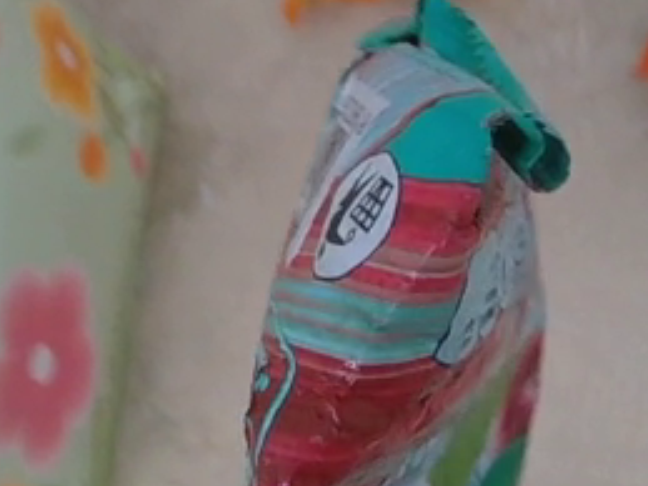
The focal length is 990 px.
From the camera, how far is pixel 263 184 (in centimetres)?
40.2

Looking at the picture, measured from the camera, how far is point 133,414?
0.40 m

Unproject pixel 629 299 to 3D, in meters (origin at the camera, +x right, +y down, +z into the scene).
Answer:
(0.109, 0.021, 0.362)

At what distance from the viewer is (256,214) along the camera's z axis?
40.1cm

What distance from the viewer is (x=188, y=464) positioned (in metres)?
0.39

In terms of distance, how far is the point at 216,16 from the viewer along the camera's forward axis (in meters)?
0.42

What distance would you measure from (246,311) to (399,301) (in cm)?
29.6

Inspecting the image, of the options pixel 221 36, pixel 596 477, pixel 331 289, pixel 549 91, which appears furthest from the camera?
pixel 221 36

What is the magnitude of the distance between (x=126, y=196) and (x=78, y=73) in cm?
4.9

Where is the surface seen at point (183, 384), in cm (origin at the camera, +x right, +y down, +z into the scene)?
(-5.7, 5.8, 39.6)

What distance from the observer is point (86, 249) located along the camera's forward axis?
1.085ft

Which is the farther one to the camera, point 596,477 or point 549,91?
point 549,91

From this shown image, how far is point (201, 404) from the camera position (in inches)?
15.44

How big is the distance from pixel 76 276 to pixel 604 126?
20.0cm

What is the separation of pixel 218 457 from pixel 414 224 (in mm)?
301

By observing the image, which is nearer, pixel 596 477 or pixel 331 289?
pixel 331 289

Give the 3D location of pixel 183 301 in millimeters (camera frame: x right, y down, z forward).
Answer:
(-58, 24, 402)

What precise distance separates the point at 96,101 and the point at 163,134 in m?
0.07

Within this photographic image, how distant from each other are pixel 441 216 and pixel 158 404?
12.28 inches

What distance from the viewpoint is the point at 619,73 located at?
14.84 inches

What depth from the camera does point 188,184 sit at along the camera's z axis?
1.346 feet

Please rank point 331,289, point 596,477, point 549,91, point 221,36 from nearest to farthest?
point 331,289, point 596,477, point 549,91, point 221,36

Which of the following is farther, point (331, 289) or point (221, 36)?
point (221, 36)
